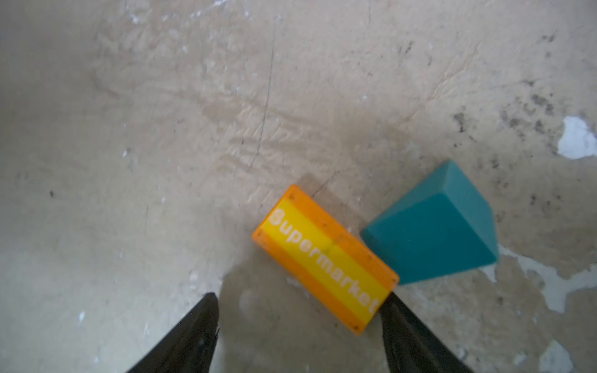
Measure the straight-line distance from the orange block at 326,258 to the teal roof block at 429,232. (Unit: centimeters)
4

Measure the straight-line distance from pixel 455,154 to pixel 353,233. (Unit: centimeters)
6

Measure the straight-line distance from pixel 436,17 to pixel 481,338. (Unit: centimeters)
15

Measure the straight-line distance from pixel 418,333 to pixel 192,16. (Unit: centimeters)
17

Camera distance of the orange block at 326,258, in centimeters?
9

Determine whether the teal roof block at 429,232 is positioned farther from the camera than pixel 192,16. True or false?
False.

